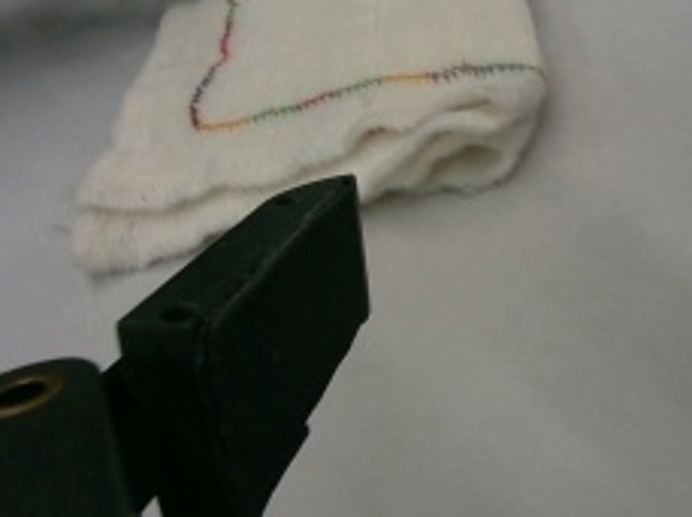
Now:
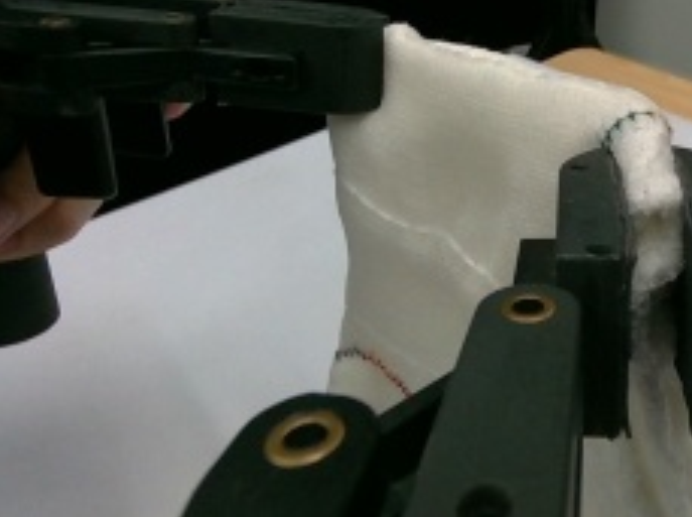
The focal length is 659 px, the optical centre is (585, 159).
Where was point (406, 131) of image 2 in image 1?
moved
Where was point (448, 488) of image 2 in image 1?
on the gripper
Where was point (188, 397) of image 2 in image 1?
out of view
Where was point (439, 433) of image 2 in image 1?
on the gripper
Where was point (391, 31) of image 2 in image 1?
moved
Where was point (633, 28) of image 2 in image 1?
out of view
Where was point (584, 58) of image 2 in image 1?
out of view
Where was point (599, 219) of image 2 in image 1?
on the gripper
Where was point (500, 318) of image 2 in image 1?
on the gripper
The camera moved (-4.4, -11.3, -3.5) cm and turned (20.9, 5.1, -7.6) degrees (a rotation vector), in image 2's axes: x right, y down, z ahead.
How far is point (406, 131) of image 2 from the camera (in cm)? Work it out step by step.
Match in image 1: it moved, so can't triangulate
Depth ≈ 17.4 cm
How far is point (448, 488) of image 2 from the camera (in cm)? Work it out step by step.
Match in image 1: it moves with the camera, so can't triangulate
Depth ≈ 4.6 cm
